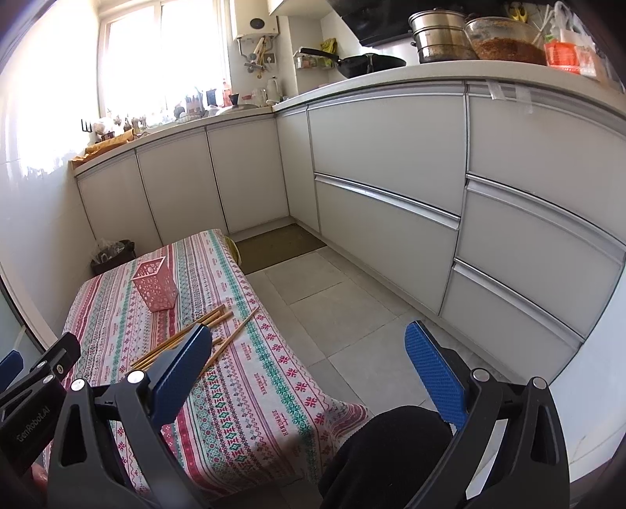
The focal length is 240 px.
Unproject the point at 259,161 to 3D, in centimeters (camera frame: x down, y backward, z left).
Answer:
(-54.8, -126.8, 27.7)

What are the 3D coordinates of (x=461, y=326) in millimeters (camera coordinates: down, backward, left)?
(196, -578, -443)

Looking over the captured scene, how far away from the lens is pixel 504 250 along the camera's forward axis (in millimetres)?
398

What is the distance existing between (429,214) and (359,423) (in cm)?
51.8

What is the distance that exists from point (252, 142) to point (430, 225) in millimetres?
1045

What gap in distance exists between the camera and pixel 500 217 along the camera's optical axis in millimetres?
385

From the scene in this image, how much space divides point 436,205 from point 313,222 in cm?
77.1

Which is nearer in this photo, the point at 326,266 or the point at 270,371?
the point at 270,371

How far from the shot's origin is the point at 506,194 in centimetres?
35.2

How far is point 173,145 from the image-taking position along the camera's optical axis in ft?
3.29

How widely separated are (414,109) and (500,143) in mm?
237

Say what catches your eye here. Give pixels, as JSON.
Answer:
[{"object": "dark knee", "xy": [387, 446]}]

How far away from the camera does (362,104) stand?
617 mm

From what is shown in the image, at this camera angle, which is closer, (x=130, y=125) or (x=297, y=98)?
(x=297, y=98)

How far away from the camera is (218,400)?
0.933 ft

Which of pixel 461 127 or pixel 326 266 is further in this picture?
pixel 326 266

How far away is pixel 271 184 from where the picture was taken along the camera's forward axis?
4.475ft

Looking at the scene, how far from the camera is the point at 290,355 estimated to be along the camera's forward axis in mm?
354
